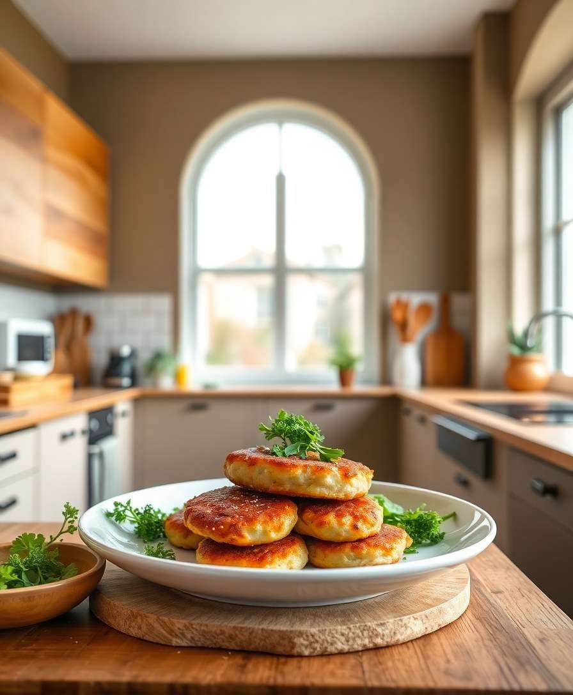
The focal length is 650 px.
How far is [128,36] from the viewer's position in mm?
3951

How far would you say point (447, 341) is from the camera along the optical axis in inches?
162

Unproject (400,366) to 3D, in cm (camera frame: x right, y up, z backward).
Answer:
(70, -12, -403)

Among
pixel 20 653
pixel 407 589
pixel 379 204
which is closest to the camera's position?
pixel 20 653

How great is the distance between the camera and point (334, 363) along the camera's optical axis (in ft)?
13.1

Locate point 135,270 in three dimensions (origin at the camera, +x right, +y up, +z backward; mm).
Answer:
(-994, 508, -4312)

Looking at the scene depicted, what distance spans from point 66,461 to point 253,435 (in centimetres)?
121

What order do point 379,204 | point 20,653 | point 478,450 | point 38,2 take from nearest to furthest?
point 20,653 < point 478,450 < point 38,2 < point 379,204

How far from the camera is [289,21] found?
376 centimetres

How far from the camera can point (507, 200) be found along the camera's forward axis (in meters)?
3.82

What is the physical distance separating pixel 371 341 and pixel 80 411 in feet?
6.78

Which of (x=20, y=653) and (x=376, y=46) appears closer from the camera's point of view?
(x=20, y=653)

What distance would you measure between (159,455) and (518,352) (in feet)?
6.83

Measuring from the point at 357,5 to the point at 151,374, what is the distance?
2454 mm

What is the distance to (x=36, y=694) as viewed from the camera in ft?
1.70

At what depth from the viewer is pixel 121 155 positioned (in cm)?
431

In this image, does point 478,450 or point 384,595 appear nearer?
point 384,595

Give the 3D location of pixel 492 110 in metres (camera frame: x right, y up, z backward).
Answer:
(1.20, 1.38, -3.81)

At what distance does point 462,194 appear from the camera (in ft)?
13.9

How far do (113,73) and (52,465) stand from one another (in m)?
2.82

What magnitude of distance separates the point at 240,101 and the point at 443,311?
1.90 meters

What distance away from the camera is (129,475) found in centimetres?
382
